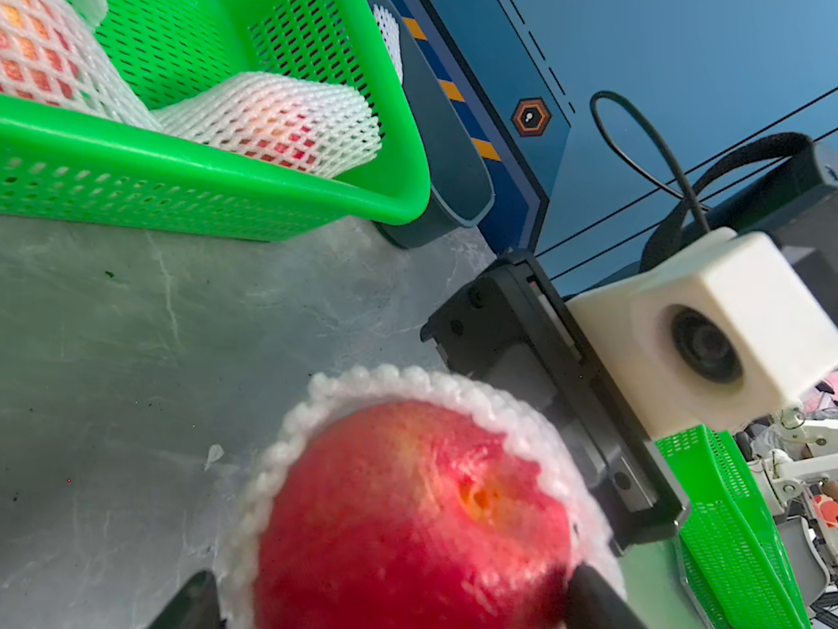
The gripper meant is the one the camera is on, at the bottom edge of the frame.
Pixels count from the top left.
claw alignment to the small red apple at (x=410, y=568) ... right by 0.2 cm, then up by 1.8 cm
